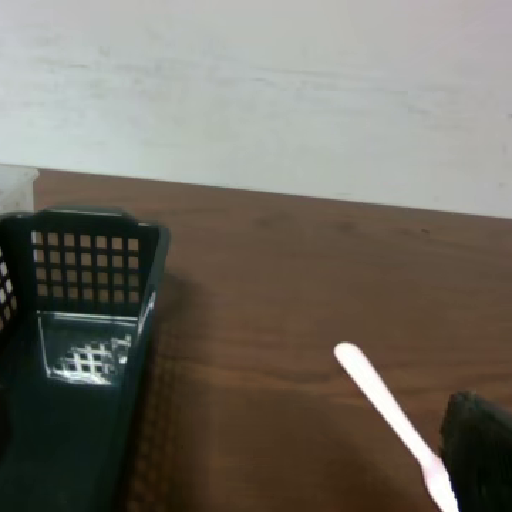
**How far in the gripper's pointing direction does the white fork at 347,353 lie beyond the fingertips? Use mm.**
223mm.

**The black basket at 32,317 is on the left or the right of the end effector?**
Left.

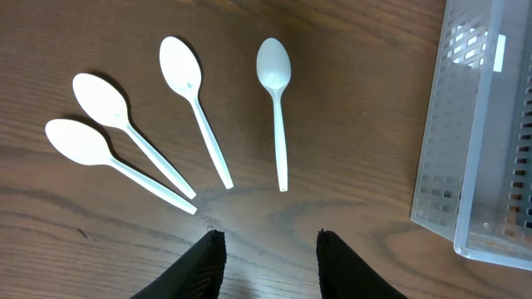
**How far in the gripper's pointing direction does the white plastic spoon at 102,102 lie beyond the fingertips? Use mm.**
200mm.

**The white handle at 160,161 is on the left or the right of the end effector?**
Left.

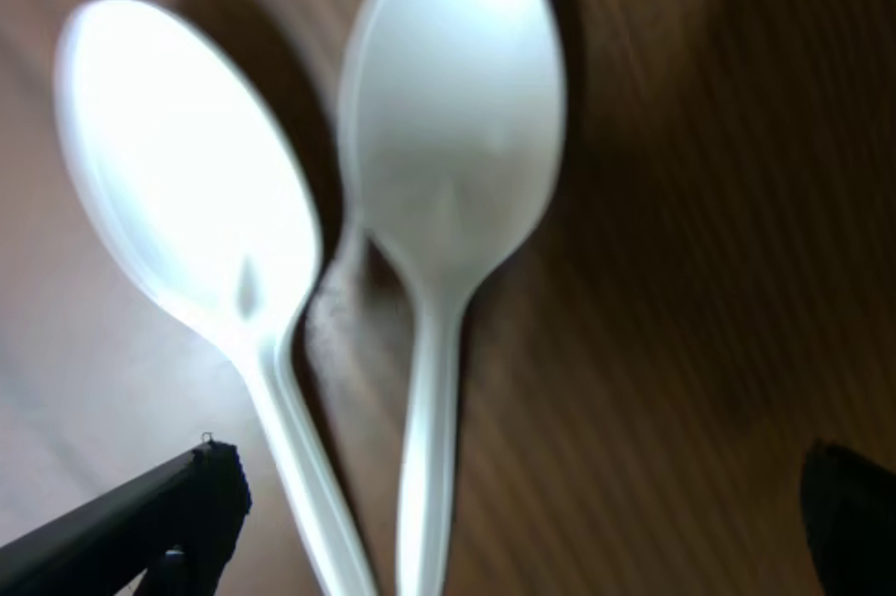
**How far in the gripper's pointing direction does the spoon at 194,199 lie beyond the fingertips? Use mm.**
32mm.

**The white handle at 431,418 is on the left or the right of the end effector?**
Left.

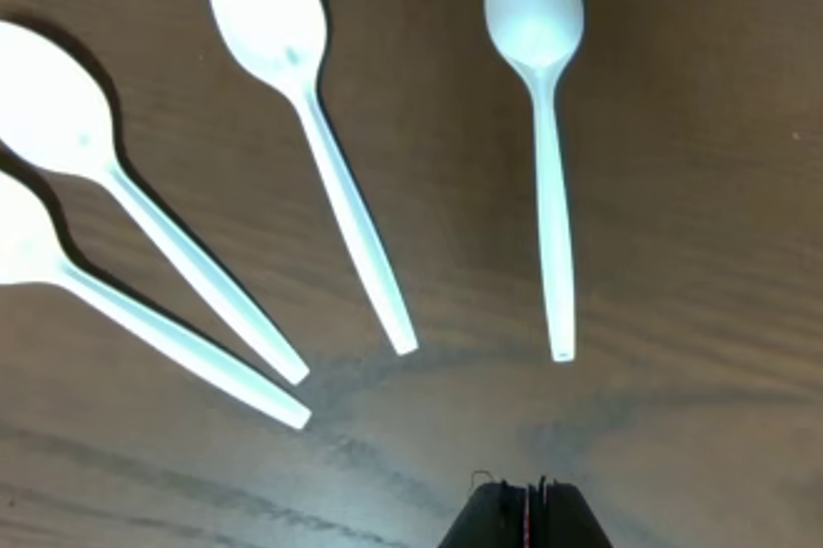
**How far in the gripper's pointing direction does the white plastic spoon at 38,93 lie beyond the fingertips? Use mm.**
212mm.

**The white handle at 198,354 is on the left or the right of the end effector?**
Left.

